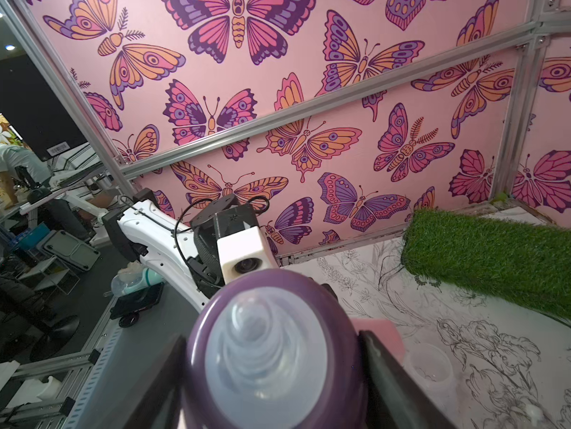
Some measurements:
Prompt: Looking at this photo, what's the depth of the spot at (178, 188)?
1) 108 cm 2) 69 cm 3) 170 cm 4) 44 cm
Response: 2

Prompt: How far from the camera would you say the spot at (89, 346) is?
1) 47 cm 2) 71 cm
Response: 2

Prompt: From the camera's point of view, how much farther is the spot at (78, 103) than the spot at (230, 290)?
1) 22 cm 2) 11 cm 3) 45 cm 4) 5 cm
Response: 3

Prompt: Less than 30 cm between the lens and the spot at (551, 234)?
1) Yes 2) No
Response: 2

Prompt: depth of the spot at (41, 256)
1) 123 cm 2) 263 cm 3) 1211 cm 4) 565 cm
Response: 2

